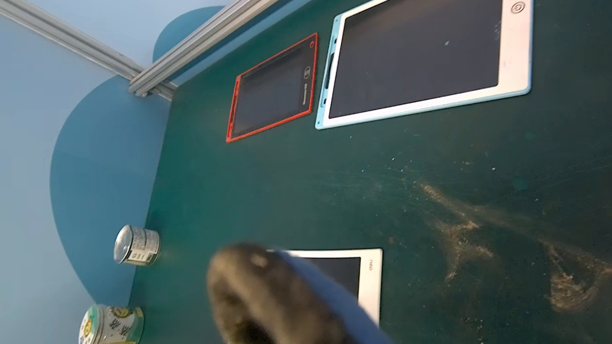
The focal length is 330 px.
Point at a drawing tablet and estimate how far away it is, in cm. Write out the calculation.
Location: (430, 48)
Edges: (329, 47), (532, 11)
Size in pixels = sqrt((532 - 329)**2 + (47 - 11)**2) = 206 px
Real size ~ 28.0 cm
Distance from the camera = focal length * real size / size in pixels = 330 * 28.0 / 206 = 44.9 cm
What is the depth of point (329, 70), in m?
0.524
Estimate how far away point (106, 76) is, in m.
0.796
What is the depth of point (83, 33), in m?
0.735
